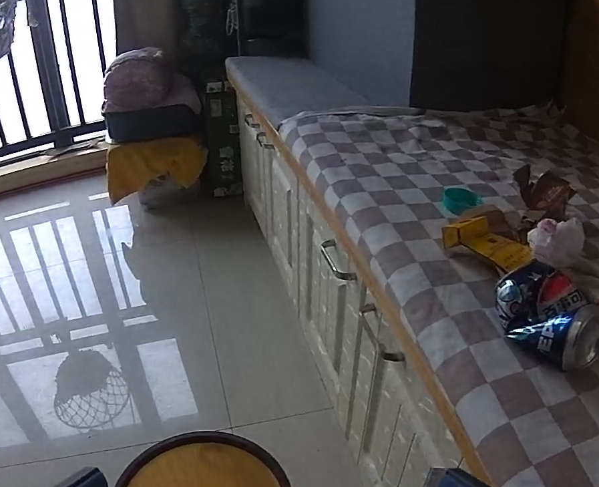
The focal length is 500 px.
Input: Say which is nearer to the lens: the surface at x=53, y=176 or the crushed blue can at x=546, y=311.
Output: the crushed blue can at x=546, y=311
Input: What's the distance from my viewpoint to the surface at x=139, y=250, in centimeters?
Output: 158.0cm
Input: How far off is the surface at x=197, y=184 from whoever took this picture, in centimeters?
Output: 179.2cm
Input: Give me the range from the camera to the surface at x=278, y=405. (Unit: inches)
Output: 40.4in
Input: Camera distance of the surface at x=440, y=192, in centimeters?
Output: 65.6cm
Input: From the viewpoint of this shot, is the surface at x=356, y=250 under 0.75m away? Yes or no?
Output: yes
